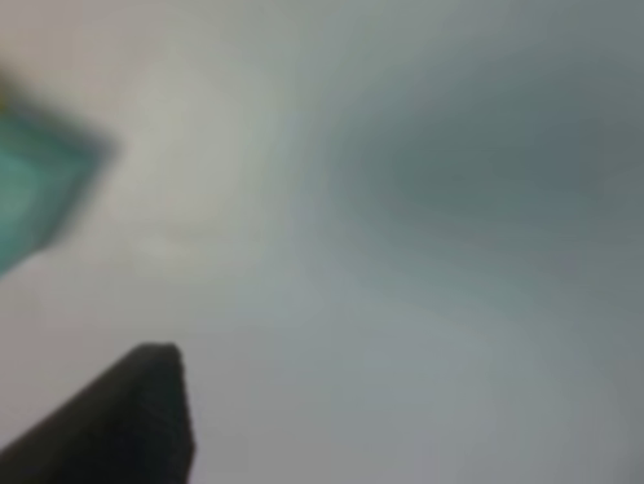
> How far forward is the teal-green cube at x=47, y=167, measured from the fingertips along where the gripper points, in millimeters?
Roughly 133 millimeters ahead of the tips.
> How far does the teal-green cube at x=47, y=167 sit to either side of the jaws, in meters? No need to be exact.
Roughly 0.11 meters left.
